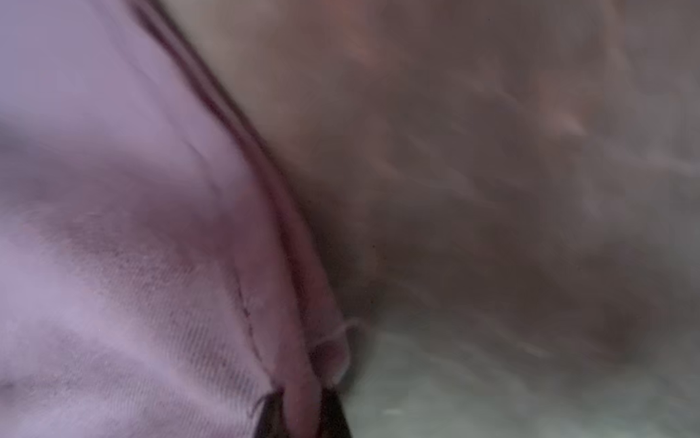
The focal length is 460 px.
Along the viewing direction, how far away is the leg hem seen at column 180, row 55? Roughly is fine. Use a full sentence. The leg hem seen at column 180, row 55 has a depth from the camera of 0.11 metres.
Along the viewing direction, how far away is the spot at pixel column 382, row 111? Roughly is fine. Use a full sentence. The spot at pixel column 382, row 111 has a depth from the camera of 0.10 metres.
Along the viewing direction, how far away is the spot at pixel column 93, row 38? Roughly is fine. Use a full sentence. The spot at pixel column 93, row 38 has a depth from the camera of 0.12 metres.
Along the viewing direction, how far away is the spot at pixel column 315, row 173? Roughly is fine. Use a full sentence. The spot at pixel column 315, row 173 has a depth from the camera of 0.11 metres.
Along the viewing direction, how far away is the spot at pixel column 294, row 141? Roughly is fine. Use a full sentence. The spot at pixel column 294, row 141 has a depth from the camera of 0.11 metres.
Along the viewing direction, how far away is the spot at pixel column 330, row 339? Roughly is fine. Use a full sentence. The spot at pixel column 330, row 339 has a depth from the camera of 0.12 metres.
